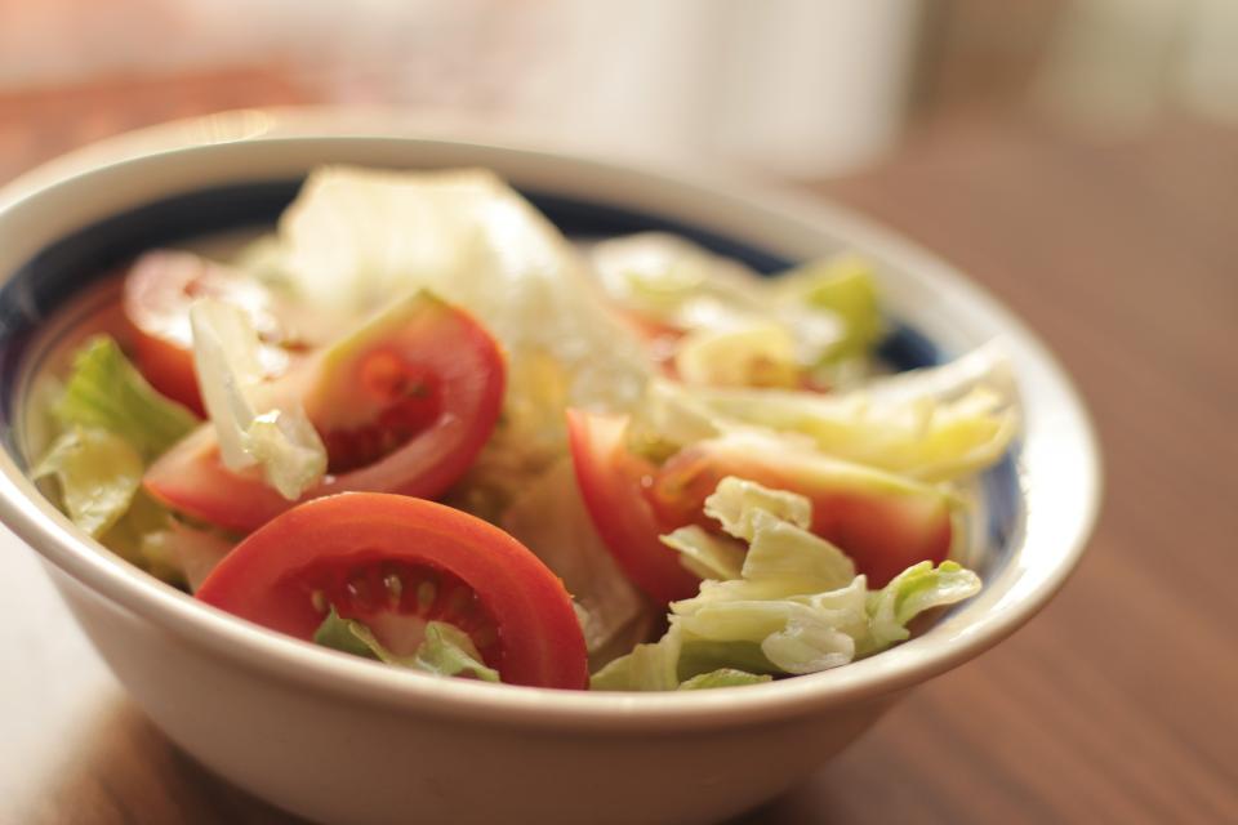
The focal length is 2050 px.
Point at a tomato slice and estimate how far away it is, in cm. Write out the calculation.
Position in the image: (406, 582)
Edge pixels: (232, 551), (577, 620)
Span in pixels = sqrt((577 - 232)**2 + (620 - 551)**2) = 352 px
Physical span ~ 5.3 cm
Distance from the camera = focal length * physical span / span in pixels = 2050 * 5.3 / 352 = 30.9 cm
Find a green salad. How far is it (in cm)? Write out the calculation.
Position in the image: (526, 445)
Edge pixels: (47, 398), (967, 491)
Span in pixels = sqrt((967 - 47)**2 + (491 - 398)**2) = 925 px
Physical span ~ 15.6 cm
Distance from the camera = focal length * physical span / span in pixels = 2050 * 15.6 / 925 = 34.6 cm
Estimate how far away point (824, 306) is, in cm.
42.3
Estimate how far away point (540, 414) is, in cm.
36.4
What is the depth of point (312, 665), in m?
0.272
